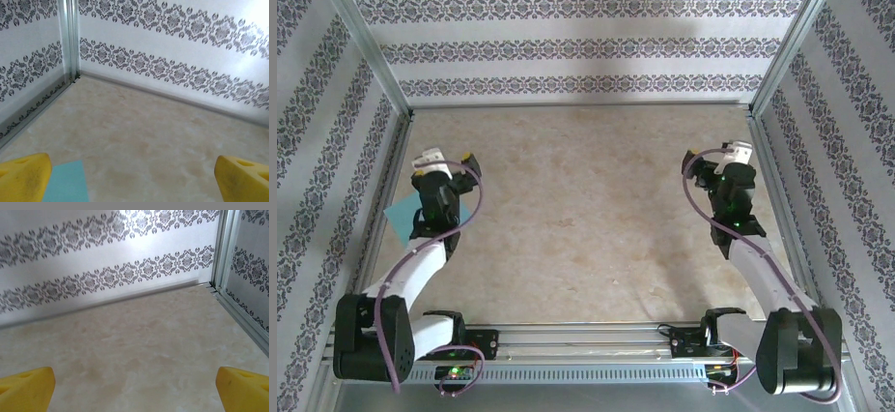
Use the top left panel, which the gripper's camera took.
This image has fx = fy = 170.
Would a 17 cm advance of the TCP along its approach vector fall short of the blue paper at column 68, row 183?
no

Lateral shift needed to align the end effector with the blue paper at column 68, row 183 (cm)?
left 10.8 cm

